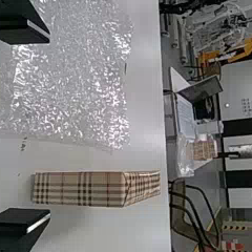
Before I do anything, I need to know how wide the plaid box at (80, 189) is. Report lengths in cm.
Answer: 3.1
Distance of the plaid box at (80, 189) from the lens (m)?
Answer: 0.214
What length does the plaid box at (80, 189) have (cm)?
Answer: 14.2
